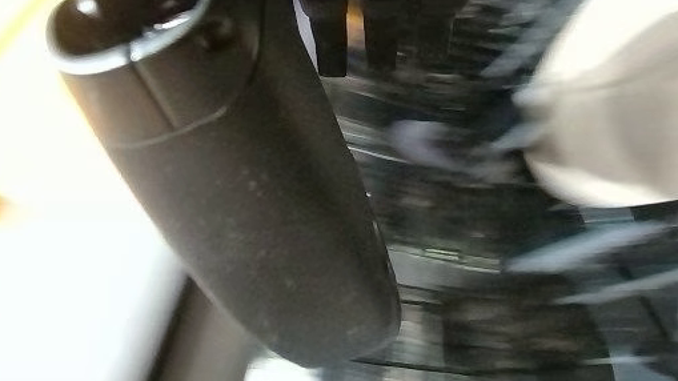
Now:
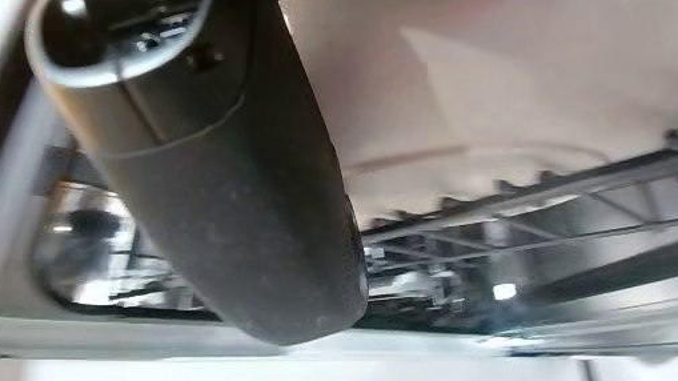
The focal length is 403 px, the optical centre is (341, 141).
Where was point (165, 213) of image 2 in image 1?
on the gripper
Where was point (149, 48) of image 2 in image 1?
moved
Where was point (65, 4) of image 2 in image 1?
on the gripper
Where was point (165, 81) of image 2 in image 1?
on the gripper
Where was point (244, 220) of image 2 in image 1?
on the gripper
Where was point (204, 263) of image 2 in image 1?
on the gripper
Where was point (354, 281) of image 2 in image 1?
on the gripper
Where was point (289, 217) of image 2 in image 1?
on the gripper
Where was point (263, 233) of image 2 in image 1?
on the gripper
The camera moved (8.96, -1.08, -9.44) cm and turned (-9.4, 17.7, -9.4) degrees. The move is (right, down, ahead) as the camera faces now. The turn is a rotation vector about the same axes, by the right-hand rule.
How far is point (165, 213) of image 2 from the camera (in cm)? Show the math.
In image 1: it moves with the camera, so can't triangulate
Estimated depth: about 7.2 cm
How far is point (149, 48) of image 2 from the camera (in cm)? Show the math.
In image 1: it moved, so can't triangulate
Estimated depth: about 5.0 cm
